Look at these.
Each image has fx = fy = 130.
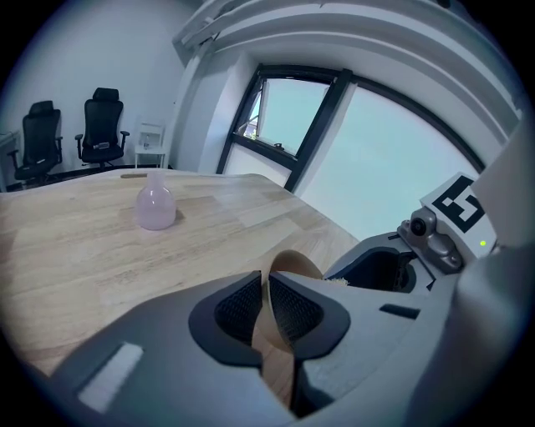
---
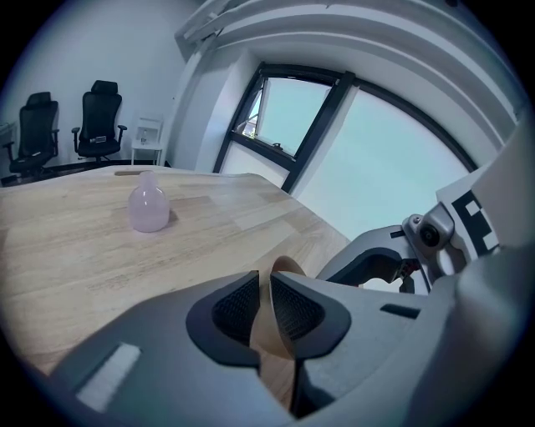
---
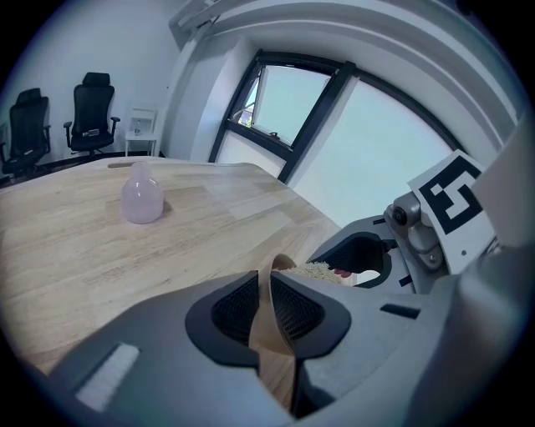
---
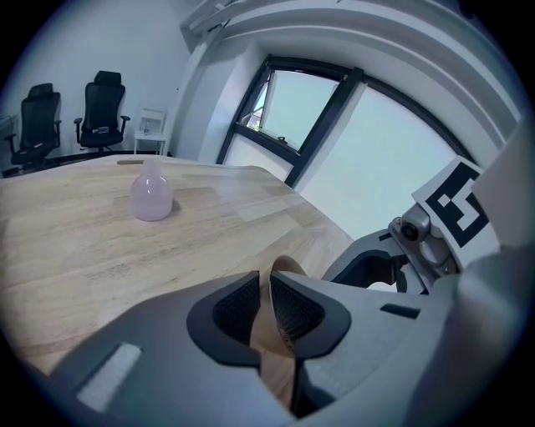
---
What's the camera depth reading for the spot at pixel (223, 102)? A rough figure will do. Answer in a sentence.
The camera is 39 in from the spot at pixel (223, 102).
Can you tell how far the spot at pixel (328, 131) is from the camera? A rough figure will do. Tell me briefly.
Somewhere near 31 in.
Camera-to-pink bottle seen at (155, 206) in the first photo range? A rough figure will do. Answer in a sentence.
I'd estimate 7 in.
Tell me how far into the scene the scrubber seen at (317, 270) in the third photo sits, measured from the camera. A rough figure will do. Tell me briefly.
Approximately 5 in.
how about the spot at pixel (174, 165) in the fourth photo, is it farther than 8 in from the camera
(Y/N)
Y
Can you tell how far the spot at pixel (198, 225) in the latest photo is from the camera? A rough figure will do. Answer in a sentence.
That's 9 in.
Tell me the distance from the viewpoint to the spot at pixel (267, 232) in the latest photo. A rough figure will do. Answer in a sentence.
Its depth is about 12 in.
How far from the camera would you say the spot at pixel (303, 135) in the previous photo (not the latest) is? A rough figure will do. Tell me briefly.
33 in or so.
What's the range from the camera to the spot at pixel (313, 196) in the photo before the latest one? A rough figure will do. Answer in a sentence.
Its depth is about 39 in.
